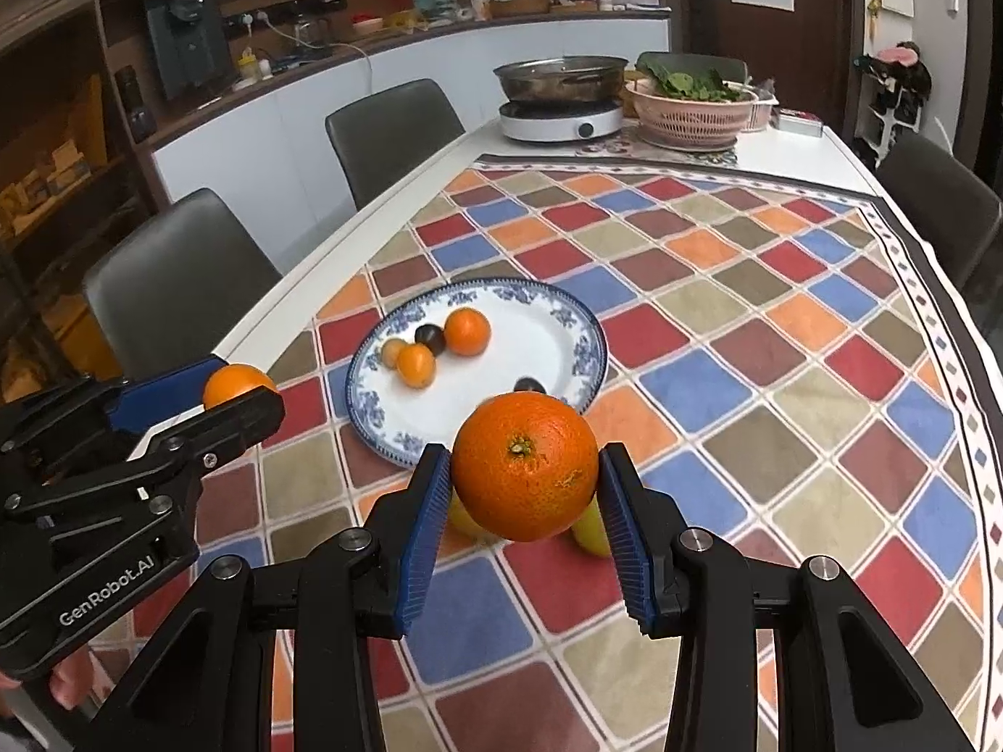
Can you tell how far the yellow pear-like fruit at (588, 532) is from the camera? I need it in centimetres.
22.4 centimetres
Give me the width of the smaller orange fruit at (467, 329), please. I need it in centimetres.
3.8 centimetres
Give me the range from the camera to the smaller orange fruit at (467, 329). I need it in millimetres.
363 millimetres
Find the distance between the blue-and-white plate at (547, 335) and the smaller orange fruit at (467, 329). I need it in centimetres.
7.1 centimetres
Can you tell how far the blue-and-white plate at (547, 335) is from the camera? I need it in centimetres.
38.7 centimetres
